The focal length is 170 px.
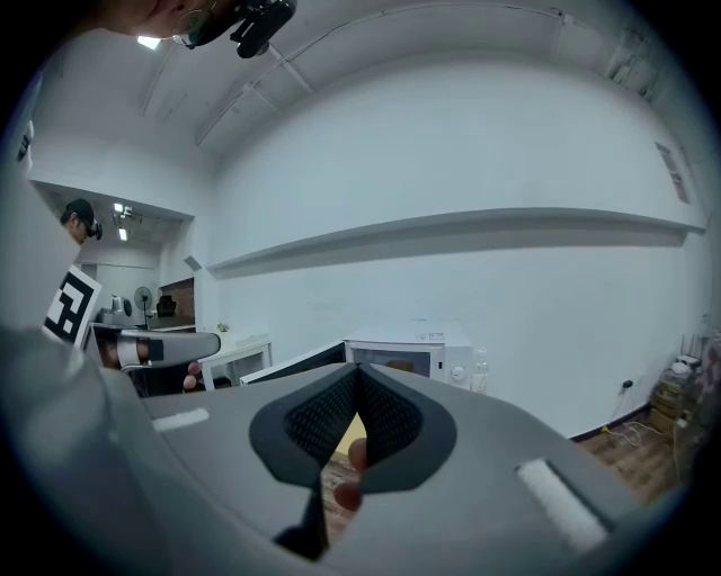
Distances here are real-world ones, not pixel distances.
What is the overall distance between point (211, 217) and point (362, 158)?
2.232m

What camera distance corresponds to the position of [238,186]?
1.501m

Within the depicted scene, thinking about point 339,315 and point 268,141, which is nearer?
point 339,315

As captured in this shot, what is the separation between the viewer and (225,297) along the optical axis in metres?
1.776

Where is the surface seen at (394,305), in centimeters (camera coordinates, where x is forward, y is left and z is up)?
(95.6, -19.8, -12.1)

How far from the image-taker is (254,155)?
4.677 ft

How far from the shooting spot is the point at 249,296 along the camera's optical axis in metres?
1.540

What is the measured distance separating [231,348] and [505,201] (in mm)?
1921

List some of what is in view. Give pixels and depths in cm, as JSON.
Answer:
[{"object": "microwave", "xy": [411, 347], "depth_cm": 52.1}]

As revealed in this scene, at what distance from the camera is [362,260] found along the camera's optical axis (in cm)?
104.8

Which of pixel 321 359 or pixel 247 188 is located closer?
pixel 321 359

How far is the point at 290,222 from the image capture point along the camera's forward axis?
3.628ft

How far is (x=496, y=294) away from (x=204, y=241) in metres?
3.013

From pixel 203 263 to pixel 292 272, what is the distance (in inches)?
62.82

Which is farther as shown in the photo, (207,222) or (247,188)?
(207,222)

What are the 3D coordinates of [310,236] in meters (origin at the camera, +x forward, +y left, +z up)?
(1.025, 0.313, 0.299)

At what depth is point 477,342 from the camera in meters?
0.764

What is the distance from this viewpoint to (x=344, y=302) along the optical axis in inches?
42.95
